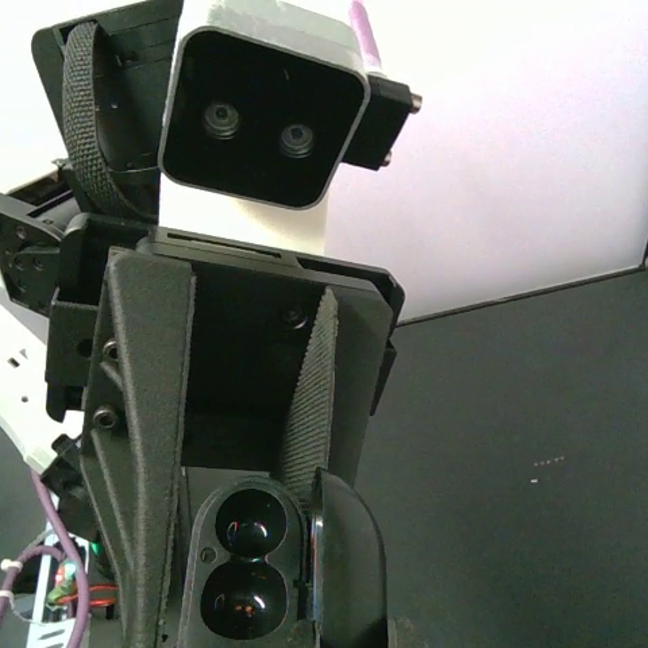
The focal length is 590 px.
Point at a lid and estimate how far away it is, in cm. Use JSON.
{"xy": [353, 569], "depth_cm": 10.0}
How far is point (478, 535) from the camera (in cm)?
48.8
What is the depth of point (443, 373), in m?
0.662
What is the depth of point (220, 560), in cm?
10.7
